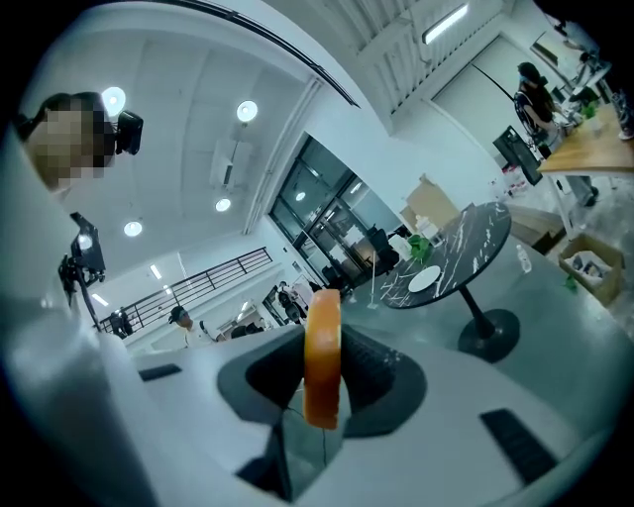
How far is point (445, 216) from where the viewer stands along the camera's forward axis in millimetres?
2534

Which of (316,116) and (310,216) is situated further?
(310,216)

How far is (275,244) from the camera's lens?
19.540ft

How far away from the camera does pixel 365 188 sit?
376.1 cm

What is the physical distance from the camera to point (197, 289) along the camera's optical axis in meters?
4.166

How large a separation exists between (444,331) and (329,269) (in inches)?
162.71

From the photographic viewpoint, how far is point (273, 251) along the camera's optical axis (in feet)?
20.215

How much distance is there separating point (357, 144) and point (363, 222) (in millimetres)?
2071

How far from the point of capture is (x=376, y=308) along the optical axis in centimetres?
255.5

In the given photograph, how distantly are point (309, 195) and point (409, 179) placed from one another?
10.354 ft

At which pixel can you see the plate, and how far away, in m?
[423, 279], 0.562 m

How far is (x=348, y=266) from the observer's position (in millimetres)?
4826

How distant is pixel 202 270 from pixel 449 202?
290.63 inches

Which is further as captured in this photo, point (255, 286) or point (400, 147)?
point (255, 286)

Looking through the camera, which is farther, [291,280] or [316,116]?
[291,280]

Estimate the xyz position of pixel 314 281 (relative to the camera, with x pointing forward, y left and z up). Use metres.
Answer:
(5.333, 0.232, -1.075)

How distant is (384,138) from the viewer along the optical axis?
275.0 cm

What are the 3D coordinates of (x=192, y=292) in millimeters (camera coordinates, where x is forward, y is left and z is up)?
(4038, 4291, -1364)
